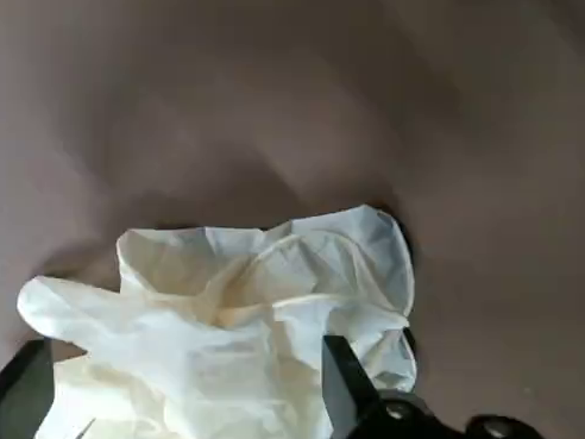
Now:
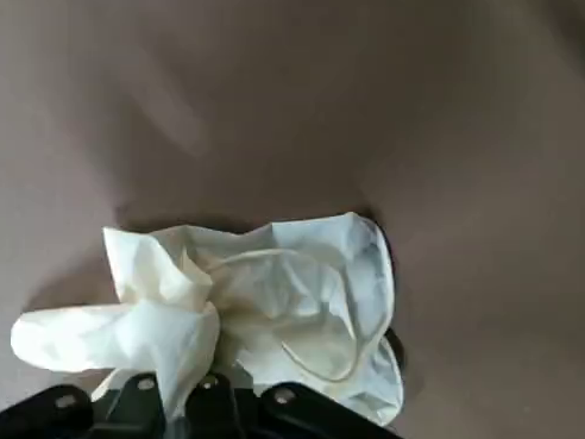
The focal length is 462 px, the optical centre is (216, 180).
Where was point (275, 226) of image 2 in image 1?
[294, 222]
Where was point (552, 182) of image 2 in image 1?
[543, 177]
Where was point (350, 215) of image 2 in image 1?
[365, 208]
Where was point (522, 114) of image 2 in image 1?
[512, 117]
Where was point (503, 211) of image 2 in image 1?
[500, 204]
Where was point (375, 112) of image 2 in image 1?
[381, 119]
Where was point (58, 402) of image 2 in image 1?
on the gripper
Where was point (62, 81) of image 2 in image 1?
[109, 99]
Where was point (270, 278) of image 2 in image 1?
[293, 268]
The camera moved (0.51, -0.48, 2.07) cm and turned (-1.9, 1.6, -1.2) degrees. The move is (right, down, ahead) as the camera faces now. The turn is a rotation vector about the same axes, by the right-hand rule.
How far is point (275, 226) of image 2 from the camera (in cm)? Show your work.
Same point in image 1: (294, 222)
Lens distortion: small
With the camera's turn undone = (294, 222) rotated by (1.9, -1.6, 1.2) degrees = (280, 208)
Disparity in y = 208 - 226 = -18 px
Pixels from centre = 208 - 180 = 28 px
Depth = (focal length · move down - pixels from centre · move ahead) / disparity = (462 · (-0.48) - 28 · 2.07) / (-18) = (-221.76 - 57.96) / (-18) = -279.72 / (-18) = 15.5 cm
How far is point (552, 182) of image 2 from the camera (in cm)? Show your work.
Same point in image 1: (543, 177)
Lens distortion: small
With the camera's turn undone = (543, 177) rotated by (1.9, -1.6, 1.2) degrees = (524, 168)
Disparity in x = 524 - 552 = -28 px
Pixels from centre = 524 - 216 = 308 px
Depth = (focal length · move right - pixels from centre · move ahead) / disparity = (462 · 0.51 - 308 · 2.07) / (-28) = (235.62 - 637.56) / (-28) = -401.94 / (-28) = 14.4 cm
